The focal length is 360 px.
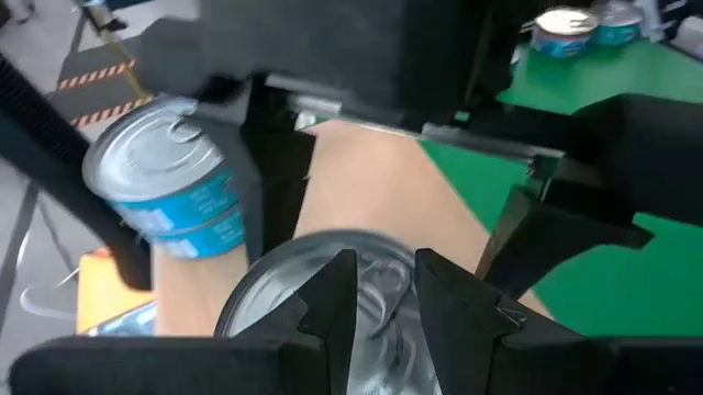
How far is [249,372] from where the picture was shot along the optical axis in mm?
35

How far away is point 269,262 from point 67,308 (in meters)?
1.70

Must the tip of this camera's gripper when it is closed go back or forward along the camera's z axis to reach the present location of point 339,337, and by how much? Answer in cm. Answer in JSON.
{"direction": "back", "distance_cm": 4.0}

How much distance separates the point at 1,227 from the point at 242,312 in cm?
224.8

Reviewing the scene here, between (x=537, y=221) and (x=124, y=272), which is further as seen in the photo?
(x=124, y=272)

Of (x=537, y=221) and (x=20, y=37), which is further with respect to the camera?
(x=20, y=37)

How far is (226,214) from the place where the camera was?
200 millimetres

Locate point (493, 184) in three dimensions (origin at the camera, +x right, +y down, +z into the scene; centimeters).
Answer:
(16.3, -1.9, 41.7)

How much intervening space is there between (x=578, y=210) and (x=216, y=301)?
0.18m

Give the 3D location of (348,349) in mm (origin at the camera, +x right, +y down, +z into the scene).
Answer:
(-1, 35, 83)

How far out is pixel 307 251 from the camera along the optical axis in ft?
0.47

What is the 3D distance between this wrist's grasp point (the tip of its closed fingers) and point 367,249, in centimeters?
2.7

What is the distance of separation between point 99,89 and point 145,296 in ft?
6.33

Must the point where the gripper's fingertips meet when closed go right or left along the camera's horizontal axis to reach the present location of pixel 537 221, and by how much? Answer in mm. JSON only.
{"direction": "right", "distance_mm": 42}

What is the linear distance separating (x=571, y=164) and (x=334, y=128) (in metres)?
0.20

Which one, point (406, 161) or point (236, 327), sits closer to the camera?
point (236, 327)

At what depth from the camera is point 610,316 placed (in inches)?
12.31

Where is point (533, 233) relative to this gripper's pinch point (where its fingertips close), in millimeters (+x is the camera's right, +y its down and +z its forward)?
(43, -10, -5)

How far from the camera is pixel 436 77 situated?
0.06m

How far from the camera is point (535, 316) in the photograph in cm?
6.4

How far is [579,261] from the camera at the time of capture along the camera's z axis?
347mm

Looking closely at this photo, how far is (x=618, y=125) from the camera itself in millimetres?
89

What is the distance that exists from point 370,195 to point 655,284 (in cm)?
29.3

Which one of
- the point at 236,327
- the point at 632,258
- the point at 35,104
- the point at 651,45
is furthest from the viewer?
the point at 35,104

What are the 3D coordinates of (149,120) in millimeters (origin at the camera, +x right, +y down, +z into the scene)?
(-121, -48, 209)

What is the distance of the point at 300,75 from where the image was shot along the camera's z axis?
0.07 m

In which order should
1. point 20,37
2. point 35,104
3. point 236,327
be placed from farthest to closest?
1. point 20,37
2. point 35,104
3. point 236,327
